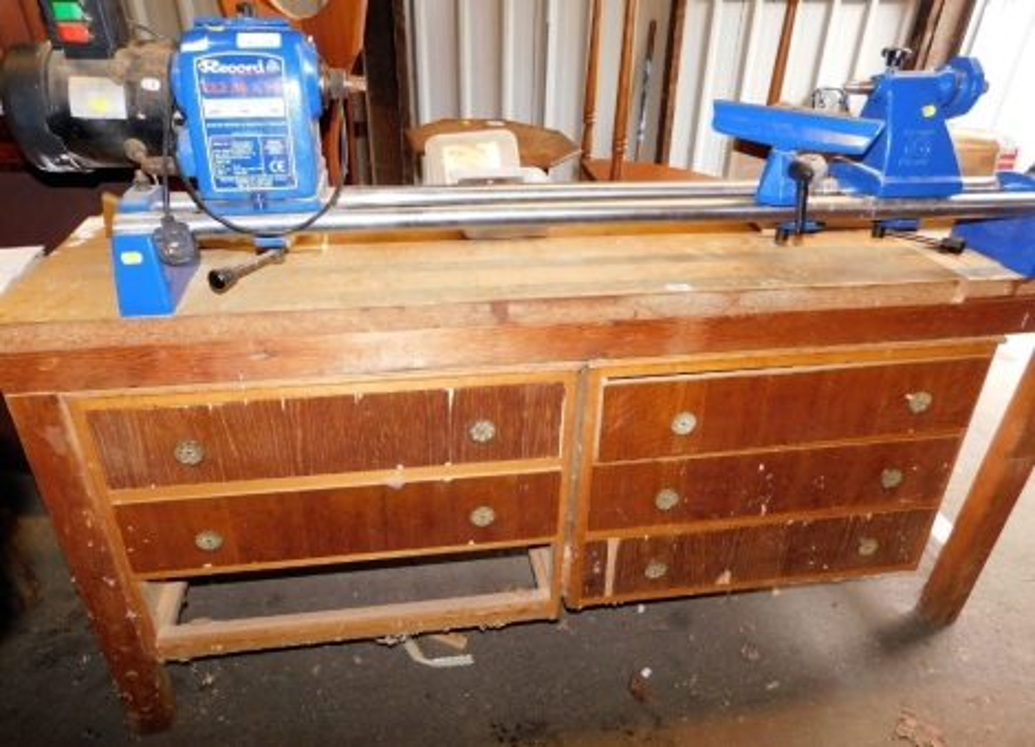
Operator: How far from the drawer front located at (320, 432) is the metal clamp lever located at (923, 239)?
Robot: 106.3 cm.
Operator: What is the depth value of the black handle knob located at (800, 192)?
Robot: 130.3 cm.
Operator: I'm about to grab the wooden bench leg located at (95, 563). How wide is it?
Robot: 7.8 cm.
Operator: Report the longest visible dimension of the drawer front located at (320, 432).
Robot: 69.6 cm.
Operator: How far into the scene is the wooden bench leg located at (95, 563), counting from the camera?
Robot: 137.2 cm.
